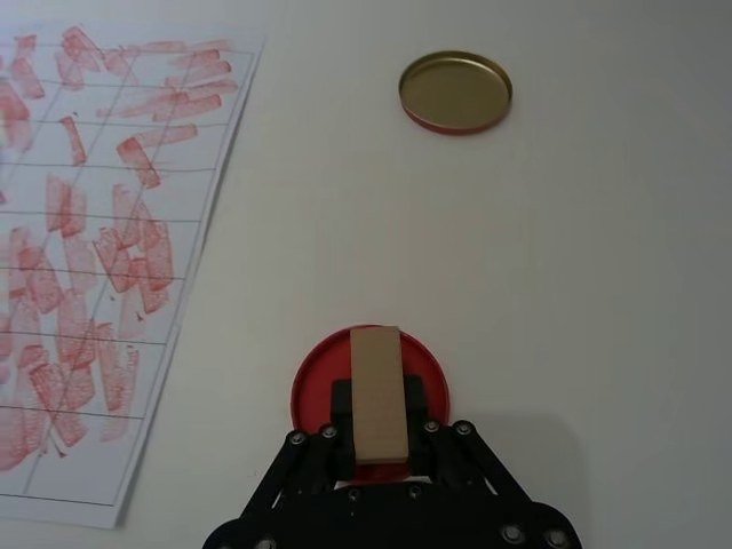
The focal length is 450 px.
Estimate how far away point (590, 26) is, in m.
0.284
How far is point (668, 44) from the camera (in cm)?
27.4
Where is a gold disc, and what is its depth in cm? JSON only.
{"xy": [456, 93], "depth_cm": 25.7}
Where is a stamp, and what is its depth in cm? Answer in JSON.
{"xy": [376, 371], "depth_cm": 15.2}
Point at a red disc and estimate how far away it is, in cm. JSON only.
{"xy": [311, 383], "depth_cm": 18.2}
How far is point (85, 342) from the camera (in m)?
0.199
